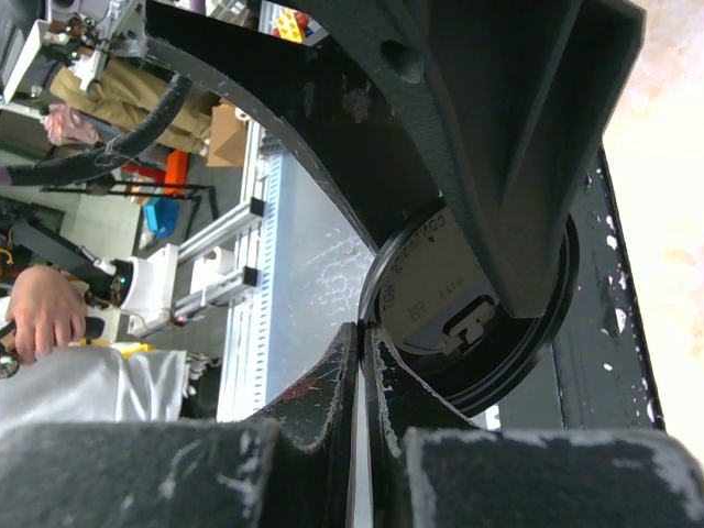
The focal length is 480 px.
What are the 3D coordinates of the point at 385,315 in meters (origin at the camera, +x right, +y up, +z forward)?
(0.011, -0.016, 0.148)

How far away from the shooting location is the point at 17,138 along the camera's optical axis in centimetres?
475.4

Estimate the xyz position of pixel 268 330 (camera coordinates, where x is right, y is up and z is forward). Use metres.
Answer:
(-0.117, -0.095, 0.684)

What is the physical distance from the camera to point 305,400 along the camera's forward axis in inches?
3.36

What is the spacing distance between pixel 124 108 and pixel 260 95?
3030 mm

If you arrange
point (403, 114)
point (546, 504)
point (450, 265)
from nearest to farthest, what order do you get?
point (546, 504), point (403, 114), point (450, 265)

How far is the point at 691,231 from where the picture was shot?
31.7cm

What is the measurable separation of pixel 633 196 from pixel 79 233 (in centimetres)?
519.4

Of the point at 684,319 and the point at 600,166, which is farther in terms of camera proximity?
the point at 600,166

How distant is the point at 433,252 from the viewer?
0.147 metres

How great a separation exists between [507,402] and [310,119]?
12.38 inches

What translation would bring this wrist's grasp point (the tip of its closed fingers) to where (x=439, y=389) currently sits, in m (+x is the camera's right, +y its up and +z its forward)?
(0.027, -0.023, 0.016)

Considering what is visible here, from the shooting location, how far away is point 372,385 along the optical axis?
0.097m

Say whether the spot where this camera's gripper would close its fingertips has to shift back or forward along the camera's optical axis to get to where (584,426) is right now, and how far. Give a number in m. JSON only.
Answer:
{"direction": "forward", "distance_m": 0.185}

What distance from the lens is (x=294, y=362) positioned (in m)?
0.618

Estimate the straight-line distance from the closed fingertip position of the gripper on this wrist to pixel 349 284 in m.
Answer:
0.425

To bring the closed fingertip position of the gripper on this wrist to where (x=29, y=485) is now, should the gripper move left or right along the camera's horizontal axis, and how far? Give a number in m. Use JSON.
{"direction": "left", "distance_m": 0.025}

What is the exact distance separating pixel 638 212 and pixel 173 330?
0.893 meters

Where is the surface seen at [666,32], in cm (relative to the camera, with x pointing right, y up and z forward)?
(25.3, 18.6, 36.7)

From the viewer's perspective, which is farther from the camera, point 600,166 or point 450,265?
point 600,166

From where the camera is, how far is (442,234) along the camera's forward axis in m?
0.146

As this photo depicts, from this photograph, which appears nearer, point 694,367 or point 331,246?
point 694,367

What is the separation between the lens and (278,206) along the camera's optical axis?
0.761 m

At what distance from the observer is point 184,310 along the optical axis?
2.812 feet

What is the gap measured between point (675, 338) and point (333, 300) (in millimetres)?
371

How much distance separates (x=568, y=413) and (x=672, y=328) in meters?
0.095

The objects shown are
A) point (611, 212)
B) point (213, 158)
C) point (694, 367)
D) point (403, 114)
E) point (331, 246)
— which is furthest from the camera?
point (213, 158)
